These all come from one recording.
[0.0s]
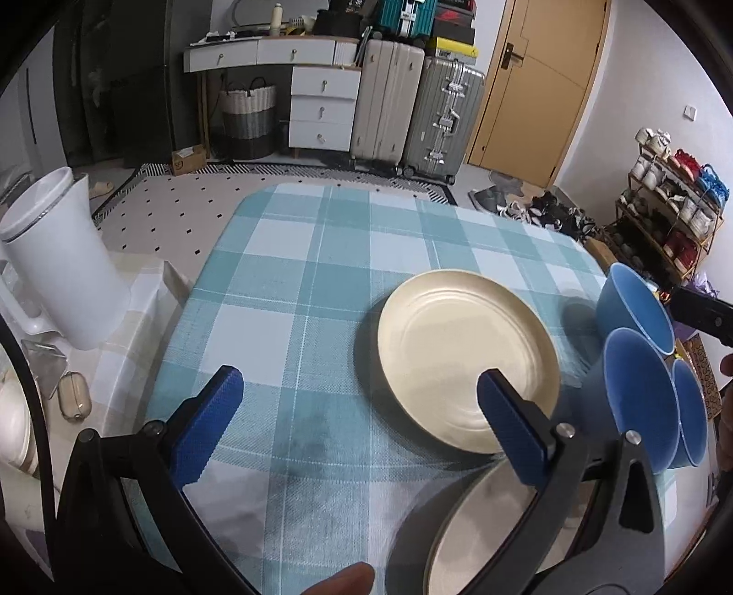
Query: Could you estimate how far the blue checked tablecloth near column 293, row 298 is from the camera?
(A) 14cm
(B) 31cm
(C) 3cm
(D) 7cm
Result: (B) 31cm
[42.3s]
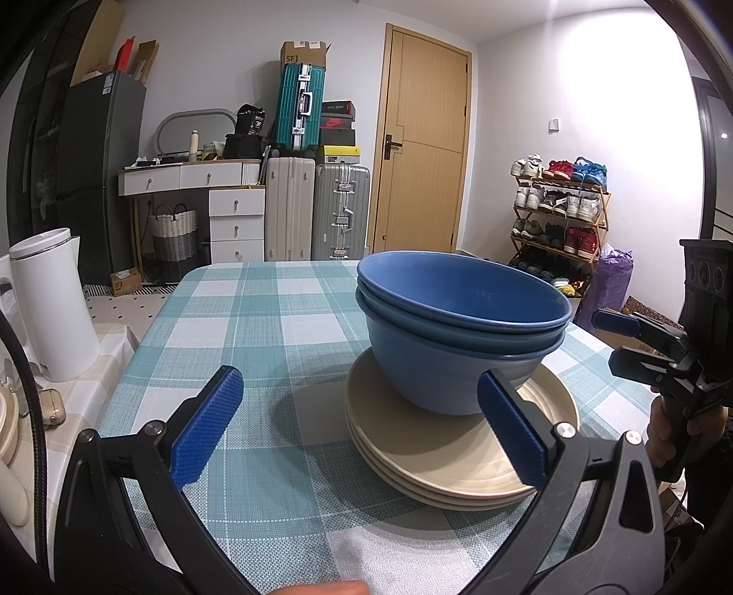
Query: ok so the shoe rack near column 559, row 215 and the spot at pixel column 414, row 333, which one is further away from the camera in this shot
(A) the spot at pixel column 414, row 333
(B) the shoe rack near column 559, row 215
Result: (B) the shoe rack near column 559, row 215
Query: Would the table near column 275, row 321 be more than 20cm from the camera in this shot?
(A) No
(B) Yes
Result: (B) Yes
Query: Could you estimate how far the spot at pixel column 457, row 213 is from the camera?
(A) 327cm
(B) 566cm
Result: (A) 327cm
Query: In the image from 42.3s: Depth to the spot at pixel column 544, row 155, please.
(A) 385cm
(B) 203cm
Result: (B) 203cm
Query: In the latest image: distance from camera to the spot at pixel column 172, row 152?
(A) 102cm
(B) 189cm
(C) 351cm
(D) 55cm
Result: (B) 189cm
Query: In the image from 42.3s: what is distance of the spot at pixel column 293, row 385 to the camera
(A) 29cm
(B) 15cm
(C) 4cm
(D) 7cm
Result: (A) 29cm
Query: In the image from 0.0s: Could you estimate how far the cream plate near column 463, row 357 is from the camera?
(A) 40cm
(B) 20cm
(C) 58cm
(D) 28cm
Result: (D) 28cm
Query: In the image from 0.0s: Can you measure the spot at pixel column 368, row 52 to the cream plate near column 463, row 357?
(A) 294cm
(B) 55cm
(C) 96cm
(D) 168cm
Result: (D) 168cm
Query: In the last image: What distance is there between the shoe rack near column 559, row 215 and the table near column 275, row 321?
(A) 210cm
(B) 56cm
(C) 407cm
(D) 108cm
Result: (A) 210cm
